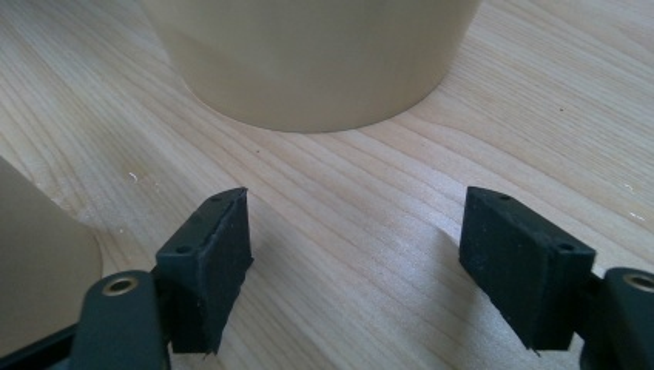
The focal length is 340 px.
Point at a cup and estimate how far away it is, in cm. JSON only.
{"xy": [303, 65], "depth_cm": 10.3}
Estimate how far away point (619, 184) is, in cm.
11.8
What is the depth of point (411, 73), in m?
0.117
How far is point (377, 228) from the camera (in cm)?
11.0
